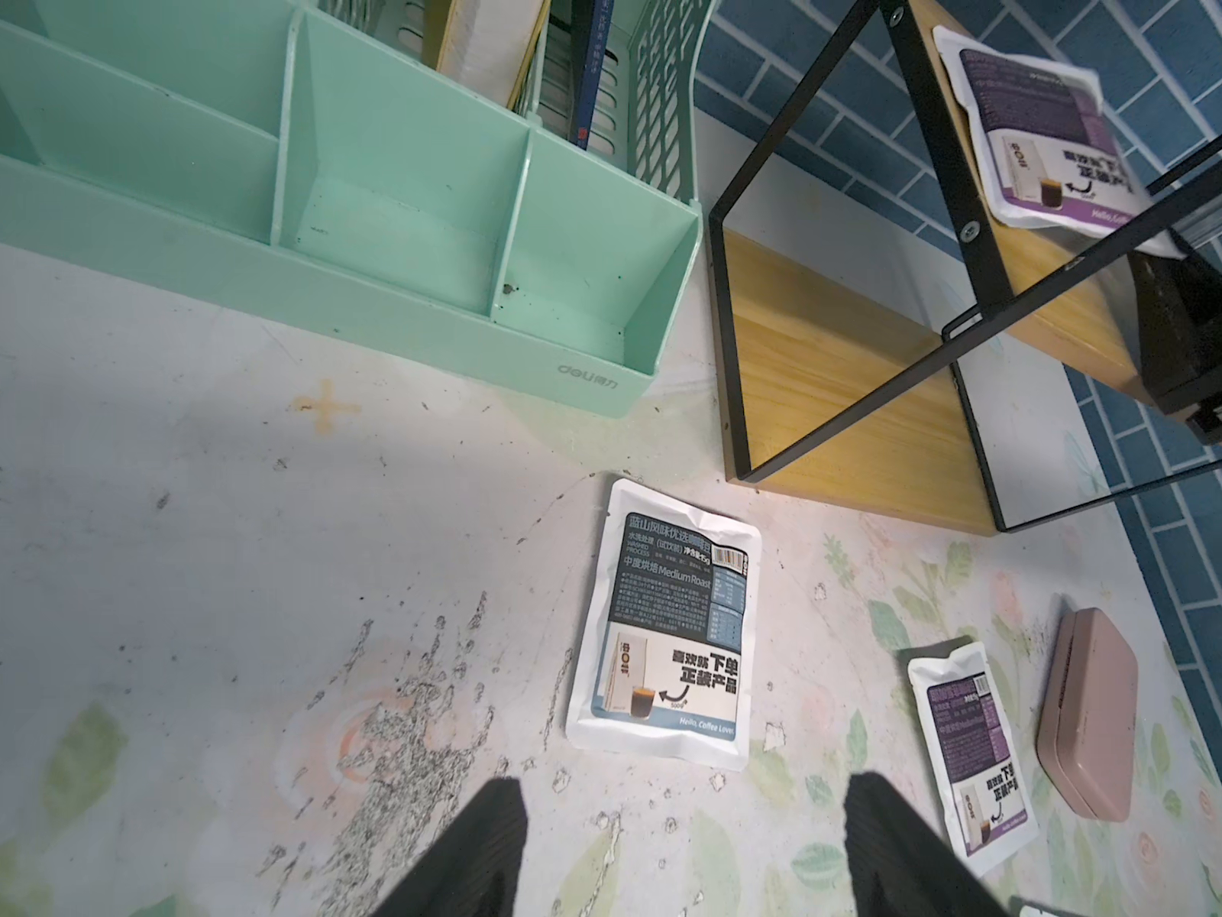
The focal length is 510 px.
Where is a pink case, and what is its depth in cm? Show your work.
Position in the image: (1089, 711)
Endpoints: (1081, 815), (1092, 608)
Size in the image = sqrt((1092 - 1081)^2 + (815 - 608)^2) = 207 px
True size ≈ 15.8 cm
Distance = focal length * true size / size in the image = 510 * 15.8 / 207 = 38.9 cm
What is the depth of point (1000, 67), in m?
0.241
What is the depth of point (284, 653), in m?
0.188
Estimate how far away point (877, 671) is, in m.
0.335
